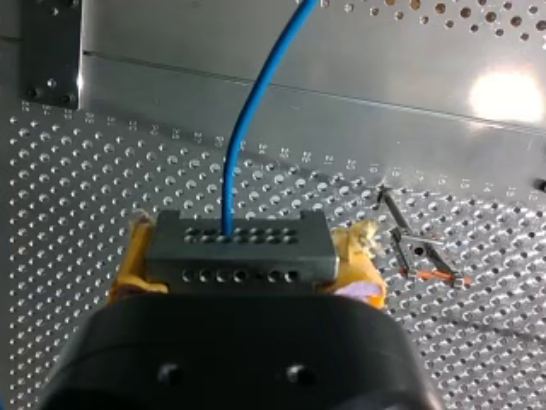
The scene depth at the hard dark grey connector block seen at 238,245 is 117 mm.
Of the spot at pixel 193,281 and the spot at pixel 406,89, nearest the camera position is the spot at pixel 193,281.
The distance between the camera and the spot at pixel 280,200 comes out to 474 mm.
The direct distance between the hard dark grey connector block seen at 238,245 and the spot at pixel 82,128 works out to 389 mm.
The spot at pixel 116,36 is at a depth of 433 mm.
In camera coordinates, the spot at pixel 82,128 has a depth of 460 mm.
